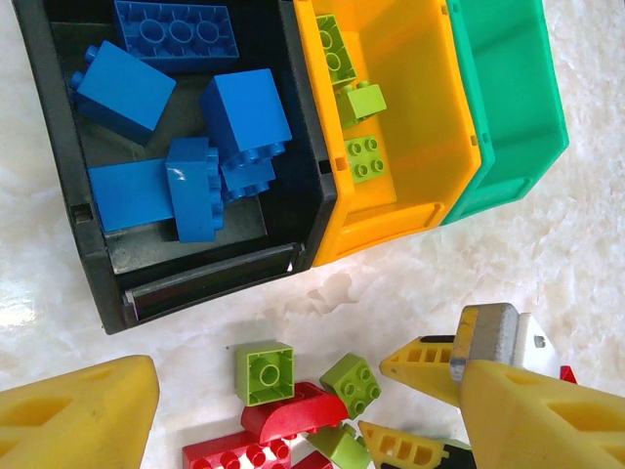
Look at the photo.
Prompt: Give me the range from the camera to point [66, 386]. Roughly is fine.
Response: 7 cm

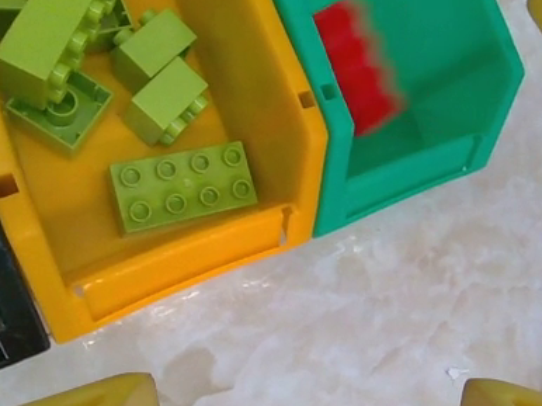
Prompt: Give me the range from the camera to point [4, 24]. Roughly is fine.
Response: 24 cm

